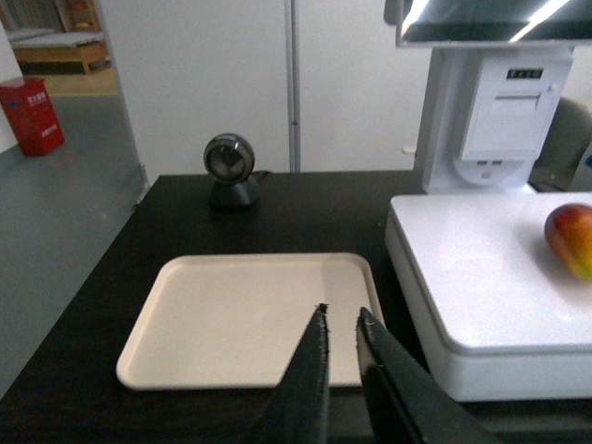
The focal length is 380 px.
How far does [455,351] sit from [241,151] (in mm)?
478

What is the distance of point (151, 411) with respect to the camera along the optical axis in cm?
37.6

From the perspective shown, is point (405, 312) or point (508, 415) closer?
point (508, 415)

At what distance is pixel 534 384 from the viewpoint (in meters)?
0.343

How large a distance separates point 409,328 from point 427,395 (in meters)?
0.411

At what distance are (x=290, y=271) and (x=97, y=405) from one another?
0.282 meters

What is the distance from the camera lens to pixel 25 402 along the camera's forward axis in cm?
39.0

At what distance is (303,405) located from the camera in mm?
65

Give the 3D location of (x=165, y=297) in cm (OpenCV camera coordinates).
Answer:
(-17.7, 10.3, 51.4)

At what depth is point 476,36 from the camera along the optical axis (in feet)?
1.537

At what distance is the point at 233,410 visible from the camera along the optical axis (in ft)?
1.231

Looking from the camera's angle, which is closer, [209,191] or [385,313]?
[385,313]

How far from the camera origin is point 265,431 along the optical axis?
6.0cm

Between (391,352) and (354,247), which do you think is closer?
(391,352)

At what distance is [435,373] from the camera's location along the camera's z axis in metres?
0.362

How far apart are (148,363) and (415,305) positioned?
309 millimetres

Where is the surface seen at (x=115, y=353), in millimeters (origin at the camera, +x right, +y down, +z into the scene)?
(-209, 153, 438)

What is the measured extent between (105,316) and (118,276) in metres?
0.082

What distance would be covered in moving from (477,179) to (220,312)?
0.456 meters

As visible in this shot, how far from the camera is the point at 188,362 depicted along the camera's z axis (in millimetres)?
422

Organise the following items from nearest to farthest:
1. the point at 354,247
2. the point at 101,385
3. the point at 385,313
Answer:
1. the point at 101,385
2. the point at 385,313
3. the point at 354,247

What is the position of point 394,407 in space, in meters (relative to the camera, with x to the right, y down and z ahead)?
(0.018, 0.035, 0.069)

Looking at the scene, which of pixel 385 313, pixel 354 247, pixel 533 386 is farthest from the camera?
pixel 354 247
